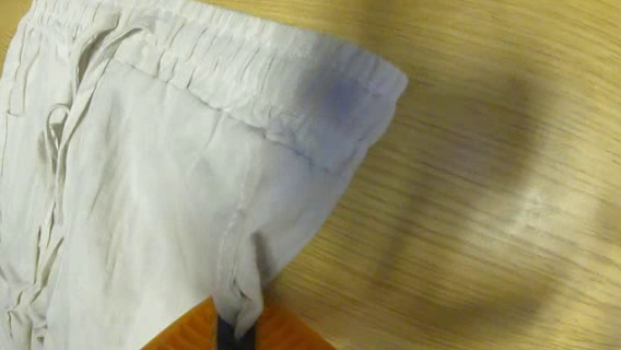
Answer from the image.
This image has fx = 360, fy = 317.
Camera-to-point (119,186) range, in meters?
~0.158 m

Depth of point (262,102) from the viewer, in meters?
~0.129 m

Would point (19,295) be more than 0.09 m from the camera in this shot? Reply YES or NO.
YES

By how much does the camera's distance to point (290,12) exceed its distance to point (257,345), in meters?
~0.031 m

